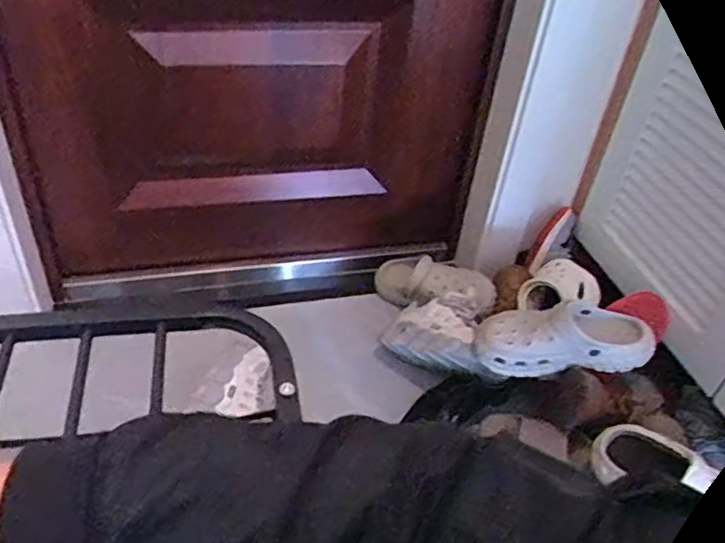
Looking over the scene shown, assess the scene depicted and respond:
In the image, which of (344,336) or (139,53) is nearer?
(139,53)

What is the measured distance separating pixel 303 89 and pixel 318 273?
40.2cm

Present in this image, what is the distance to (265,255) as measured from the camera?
1370 millimetres

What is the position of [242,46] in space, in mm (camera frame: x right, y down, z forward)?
(-198, -370, 1064)

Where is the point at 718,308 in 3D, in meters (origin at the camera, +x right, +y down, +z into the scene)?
(0.554, 0.057, 1.005)

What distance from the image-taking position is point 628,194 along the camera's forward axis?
115.6 centimetres

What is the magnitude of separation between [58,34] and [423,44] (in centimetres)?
58.6

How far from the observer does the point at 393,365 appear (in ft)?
3.954

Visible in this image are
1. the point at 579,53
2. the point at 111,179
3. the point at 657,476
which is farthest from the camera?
the point at 111,179

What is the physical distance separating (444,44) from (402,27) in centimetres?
7.8

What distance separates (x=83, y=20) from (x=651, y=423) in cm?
115.3

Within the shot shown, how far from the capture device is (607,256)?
4.012 ft

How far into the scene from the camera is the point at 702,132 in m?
1.007

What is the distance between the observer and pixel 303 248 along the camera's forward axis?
1.377 meters

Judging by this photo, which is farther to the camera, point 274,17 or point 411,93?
point 411,93

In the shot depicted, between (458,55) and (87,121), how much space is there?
644 mm

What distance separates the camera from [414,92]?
1227 mm

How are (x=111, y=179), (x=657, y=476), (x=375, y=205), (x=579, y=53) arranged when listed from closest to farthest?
(x=657, y=476), (x=579, y=53), (x=111, y=179), (x=375, y=205)

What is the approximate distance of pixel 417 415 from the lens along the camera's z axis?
1.070 metres

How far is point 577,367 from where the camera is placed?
98.0 centimetres

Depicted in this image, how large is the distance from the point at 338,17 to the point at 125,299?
26.76 inches

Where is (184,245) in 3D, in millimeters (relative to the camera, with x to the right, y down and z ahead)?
(-358, -53, 1304)

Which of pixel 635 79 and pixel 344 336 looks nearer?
pixel 635 79
